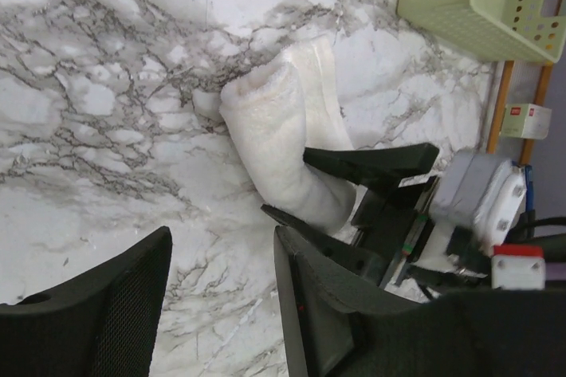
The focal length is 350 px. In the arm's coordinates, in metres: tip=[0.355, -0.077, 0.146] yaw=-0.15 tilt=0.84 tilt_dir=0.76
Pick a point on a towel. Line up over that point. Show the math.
Towel: pixel (279, 107)
Where the gripper would land: (124, 178)
Gap right in the image: about 0.111 m
Gap up in the image: about 0.050 m
Image right, in the arm's axes = (cos(yaw), sin(yaw)) = (cos(-0.15), sin(-0.15)) = (0.989, -0.149)
Image up, in the arm's axes = (-sin(yaw), cos(yaw)) = (0.149, 0.989)
Move = gap right * image right + gap up * image up = 0.111 * (0.989, -0.149) + 0.050 * (0.149, 0.989) = (0.117, 0.033) m
New position = tip + move = (0.355, -0.077) + (0.117, 0.033) = (0.472, -0.044) m
Length of the move = sqrt(0.117^2 + 0.033^2) = 0.122 m
Lined up before the move (within 0.02 m)? 0.122 >= 0.02, so no
